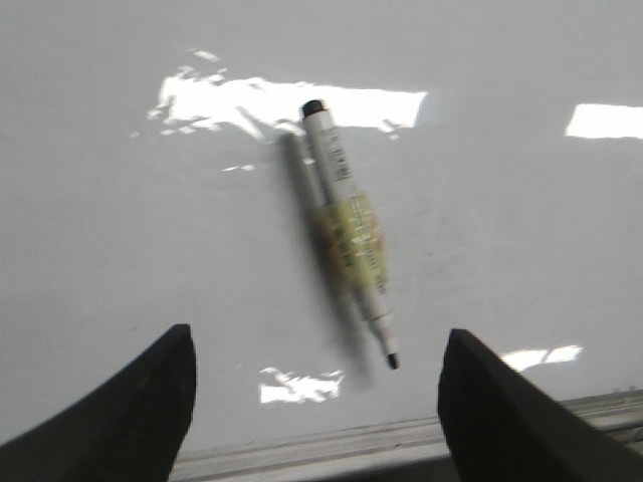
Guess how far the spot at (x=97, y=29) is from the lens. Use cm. From where the picture was taken, the spot at (x=97, y=29) is about 22.5 cm away.
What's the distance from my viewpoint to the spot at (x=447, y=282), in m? The distance from the camera to the spot at (x=447, y=282) is 0.269 m.
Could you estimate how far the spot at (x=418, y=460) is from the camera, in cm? The spot at (x=418, y=460) appears at a camera distance of 24.4 cm.
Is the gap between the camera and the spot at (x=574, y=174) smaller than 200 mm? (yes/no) no
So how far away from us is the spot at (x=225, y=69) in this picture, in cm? Looking through the camera, the spot at (x=225, y=69) is about 24.3 cm away.
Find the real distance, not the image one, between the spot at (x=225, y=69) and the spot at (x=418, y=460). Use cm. The spot at (x=418, y=460) lies at a distance from the spot at (x=225, y=69) of about 21.3 cm.
